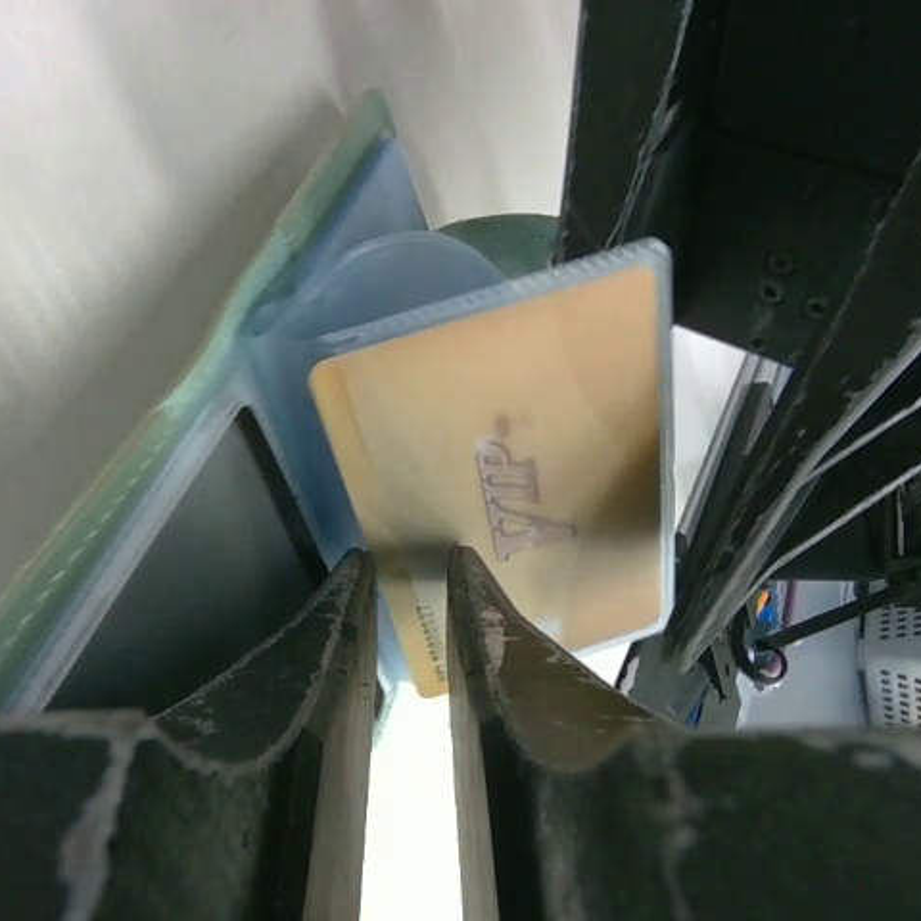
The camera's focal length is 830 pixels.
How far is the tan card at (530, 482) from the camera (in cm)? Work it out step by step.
Actual span ≈ 5.5 cm
Edge pixels: (364, 534), (661, 442)
Span in the image = √((661 − 364)² + (534 − 442)²) = 311 px
Distance from the camera = focal length × actual span ÷ span in the image = 830 × 5.5 ÷ 311 = 14.7 cm
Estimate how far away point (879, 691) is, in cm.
74.1
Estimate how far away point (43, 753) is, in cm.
3.3
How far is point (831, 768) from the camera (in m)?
0.032
